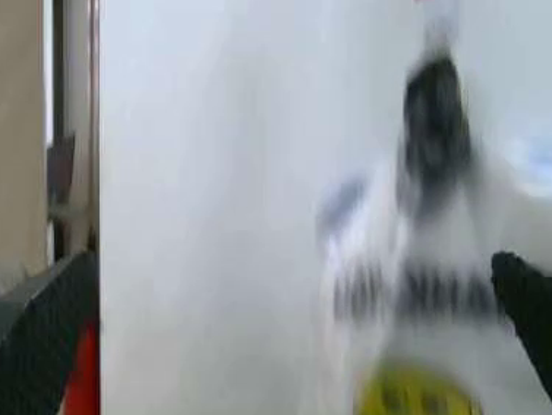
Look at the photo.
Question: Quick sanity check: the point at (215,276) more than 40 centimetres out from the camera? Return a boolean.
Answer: true

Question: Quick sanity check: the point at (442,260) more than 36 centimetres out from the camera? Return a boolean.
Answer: true

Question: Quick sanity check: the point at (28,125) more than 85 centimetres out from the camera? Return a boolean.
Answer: true

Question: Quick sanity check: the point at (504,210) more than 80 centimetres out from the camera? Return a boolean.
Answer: false

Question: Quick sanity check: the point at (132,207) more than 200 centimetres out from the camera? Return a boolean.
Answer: false

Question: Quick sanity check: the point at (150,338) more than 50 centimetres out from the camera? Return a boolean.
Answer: true

